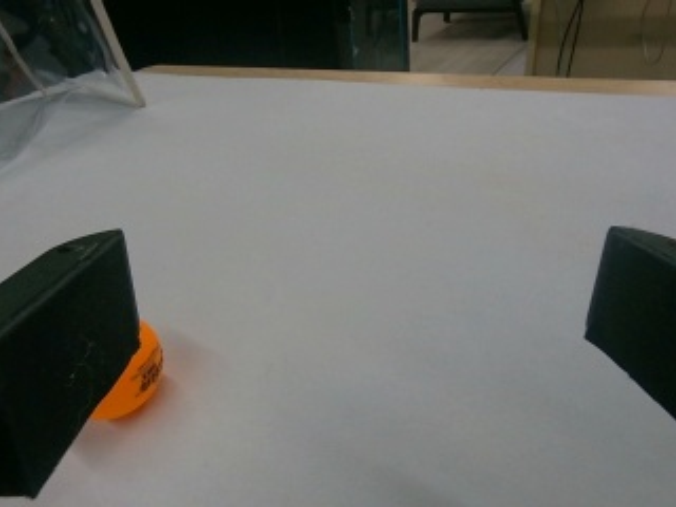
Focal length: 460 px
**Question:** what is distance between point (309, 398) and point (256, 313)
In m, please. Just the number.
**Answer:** 0.056

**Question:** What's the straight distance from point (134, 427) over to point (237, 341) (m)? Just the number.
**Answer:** 0.053

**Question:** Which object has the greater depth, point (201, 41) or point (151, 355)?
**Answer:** point (201, 41)

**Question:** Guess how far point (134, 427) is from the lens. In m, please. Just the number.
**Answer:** 0.173

